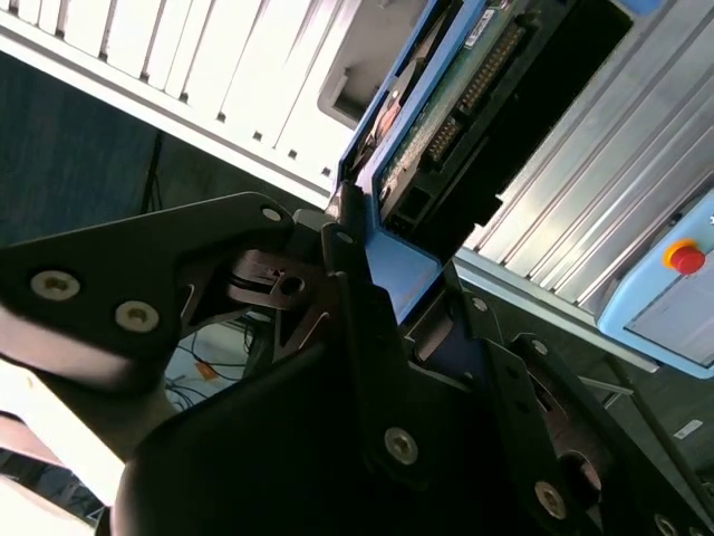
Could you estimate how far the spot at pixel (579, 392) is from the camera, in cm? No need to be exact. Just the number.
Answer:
11
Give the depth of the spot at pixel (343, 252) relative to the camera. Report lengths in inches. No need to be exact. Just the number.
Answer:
4
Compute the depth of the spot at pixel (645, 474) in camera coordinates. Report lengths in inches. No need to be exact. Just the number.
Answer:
4
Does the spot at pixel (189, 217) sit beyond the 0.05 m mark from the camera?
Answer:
Yes
